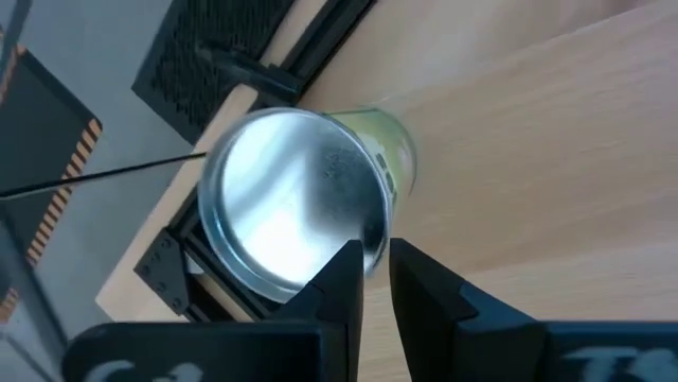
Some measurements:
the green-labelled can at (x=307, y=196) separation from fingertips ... 3 centimeters
